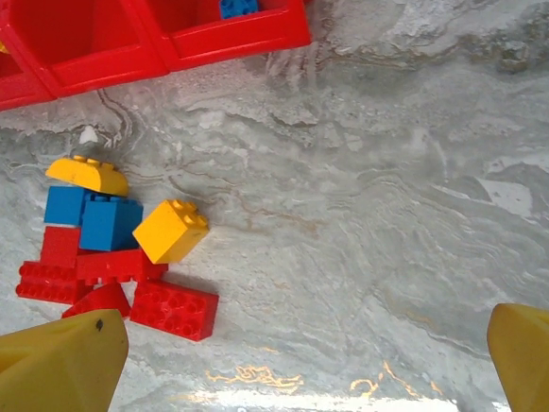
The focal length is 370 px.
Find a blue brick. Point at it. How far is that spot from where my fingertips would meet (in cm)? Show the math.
Where the fingertips would meet: pixel (307, 325), depth ≈ 9.3 cm
Blue brick: pixel (110, 220), depth ≈ 28.9 cm
Forward = object depth − fingertip depth = 28.9 − 9.3 = 19.6 cm
Right of the fingertips ≈ -15.4 cm
Down from the fingertips ≈ -0.8 cm
Straight-line distance = √(forward² + right² + down²) = √(19.6² + (-15.4)² + (-0.8)²) = 24.9 cm
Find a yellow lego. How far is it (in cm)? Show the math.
Pixel: (173, 228)
Opposite edges: (148, 254), (195, 207)
Span in pixels = √((195 − 148)² + (254 − 207)²) = 66 px
Real span ≈ 5.0 cm
Distance = focal length × real span ÷ span in pixels = 370 × 5.0 ÷ 66 = 28.0 cm
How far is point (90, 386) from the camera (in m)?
0.08
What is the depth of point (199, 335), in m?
0.27
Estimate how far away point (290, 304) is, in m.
0.27
